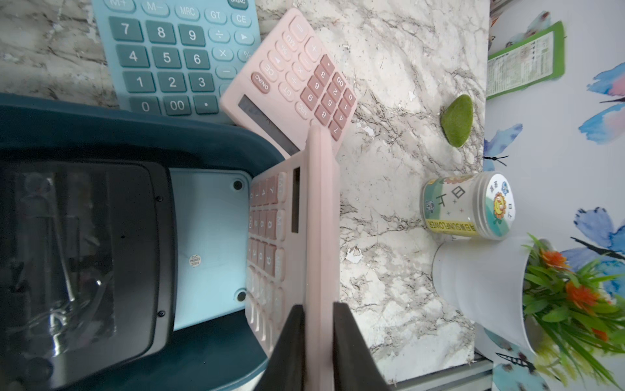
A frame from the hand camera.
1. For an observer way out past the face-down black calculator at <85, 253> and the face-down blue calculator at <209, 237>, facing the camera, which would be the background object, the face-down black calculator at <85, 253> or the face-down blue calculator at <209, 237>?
The face-down black calculator.
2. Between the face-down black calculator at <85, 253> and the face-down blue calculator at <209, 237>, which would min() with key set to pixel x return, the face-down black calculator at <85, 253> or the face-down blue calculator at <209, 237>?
The face-down black calculator.
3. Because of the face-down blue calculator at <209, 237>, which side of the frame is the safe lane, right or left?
Right.
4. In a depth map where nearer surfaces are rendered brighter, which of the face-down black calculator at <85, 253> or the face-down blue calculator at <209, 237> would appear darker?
The face-down blue calculator.
